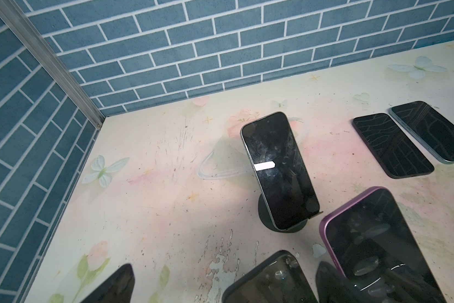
- In a horizontally mirrored copy of this shot, the dark phone seen at 403,161 sits on which side of the propped phone seen at 271,147, right or left?
- left
- In the camera's view, should the gripper head left or right to get from the propped phone seen at 271,147 to the dark phone seen at 403,161?
- right
